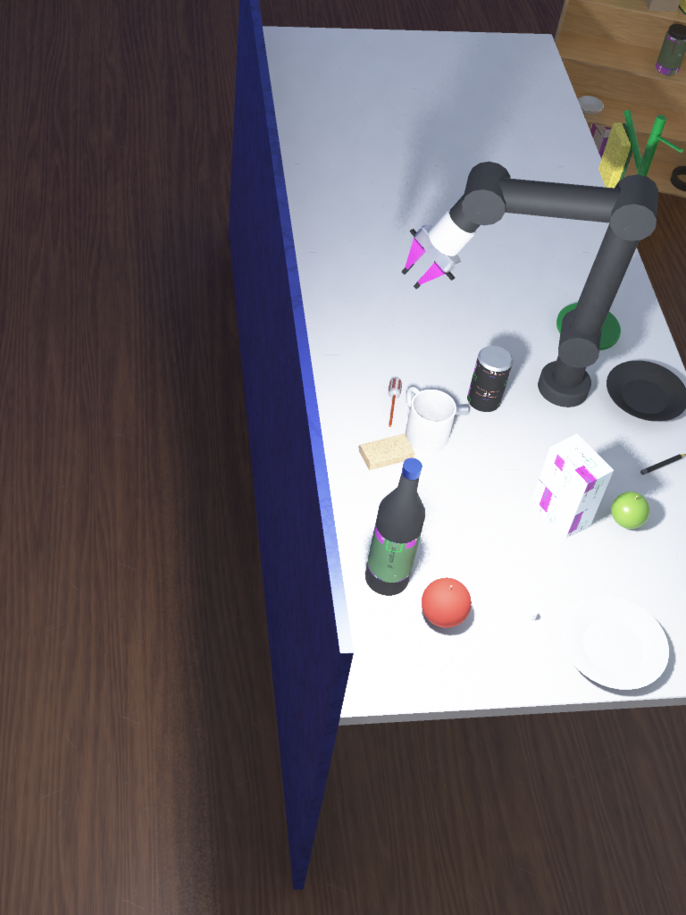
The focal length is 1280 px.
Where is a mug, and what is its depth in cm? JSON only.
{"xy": [429, 419], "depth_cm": 242.7}
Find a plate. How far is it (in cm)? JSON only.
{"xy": [614, 642], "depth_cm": 214.7}
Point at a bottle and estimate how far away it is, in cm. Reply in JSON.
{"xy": [397, 533], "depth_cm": 203.2}
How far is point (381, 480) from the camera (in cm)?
232.6
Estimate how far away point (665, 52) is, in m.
3.76
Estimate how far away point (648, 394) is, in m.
2.53
